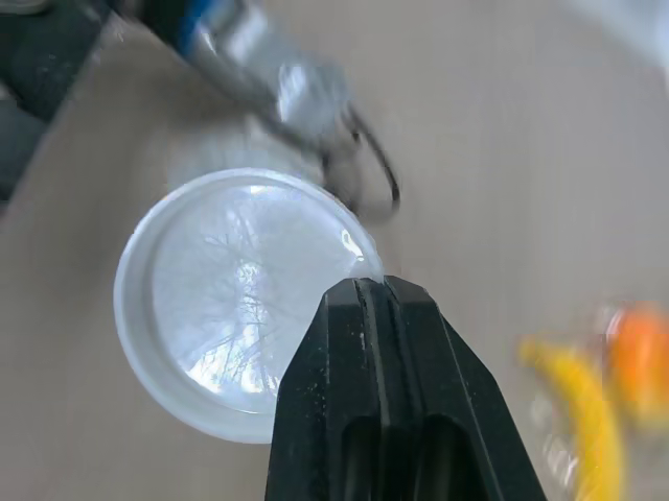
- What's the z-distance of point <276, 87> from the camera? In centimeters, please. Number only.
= 27.4
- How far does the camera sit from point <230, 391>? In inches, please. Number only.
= 4.4
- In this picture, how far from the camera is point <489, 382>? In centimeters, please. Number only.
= 6.5
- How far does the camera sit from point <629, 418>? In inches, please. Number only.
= 15.8
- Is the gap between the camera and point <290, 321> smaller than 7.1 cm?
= No
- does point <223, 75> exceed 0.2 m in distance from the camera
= Yes
